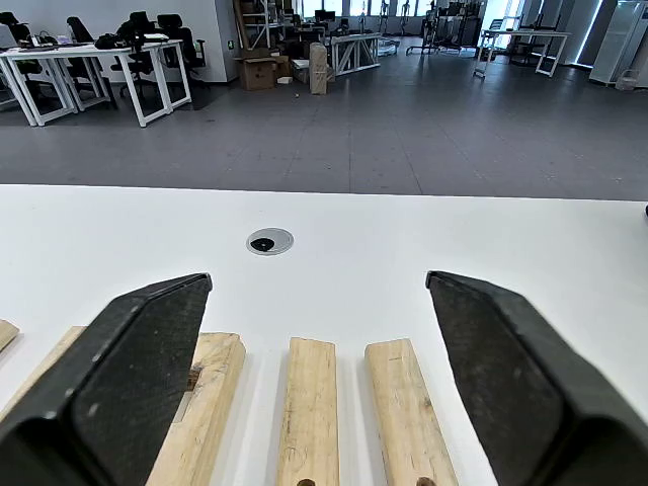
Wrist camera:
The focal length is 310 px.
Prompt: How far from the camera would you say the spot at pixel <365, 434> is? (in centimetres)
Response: Its depth is about 20.7 centimetres.

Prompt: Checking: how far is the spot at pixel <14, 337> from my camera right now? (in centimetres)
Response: The camera is 26.6 centimetres from the spot at pixel <14, 337>.

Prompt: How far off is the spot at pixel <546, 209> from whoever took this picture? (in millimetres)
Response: 437 millimetres from the camera.

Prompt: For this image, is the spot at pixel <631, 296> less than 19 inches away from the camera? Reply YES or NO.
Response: YES

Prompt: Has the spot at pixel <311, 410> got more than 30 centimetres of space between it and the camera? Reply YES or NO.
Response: NO

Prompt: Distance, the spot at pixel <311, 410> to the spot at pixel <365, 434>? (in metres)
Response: It comes to 0.042 metres.

